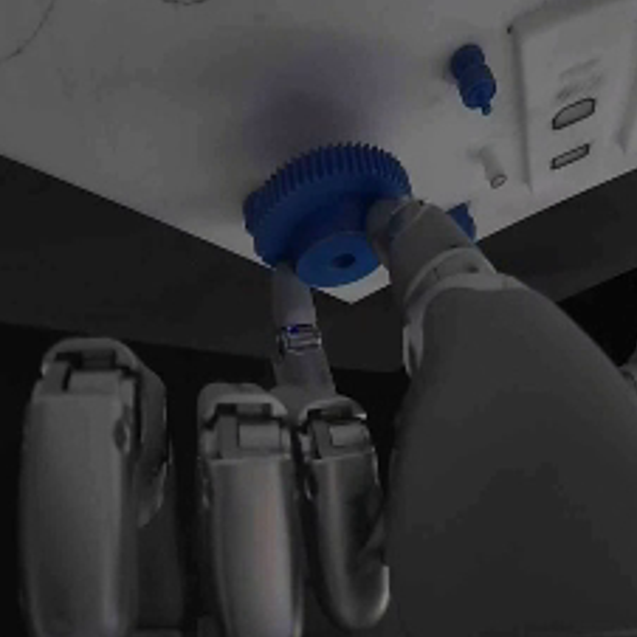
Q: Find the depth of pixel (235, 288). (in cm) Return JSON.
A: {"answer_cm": 25.2}
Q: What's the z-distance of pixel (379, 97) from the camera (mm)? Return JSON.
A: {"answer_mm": 136}
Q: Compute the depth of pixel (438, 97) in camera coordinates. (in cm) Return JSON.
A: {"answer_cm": 14.1}
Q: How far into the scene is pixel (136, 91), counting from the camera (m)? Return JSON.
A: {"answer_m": 0.109}
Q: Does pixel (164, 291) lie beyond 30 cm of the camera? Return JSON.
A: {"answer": false}
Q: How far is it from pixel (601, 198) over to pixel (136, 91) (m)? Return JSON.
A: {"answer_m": 0.320}
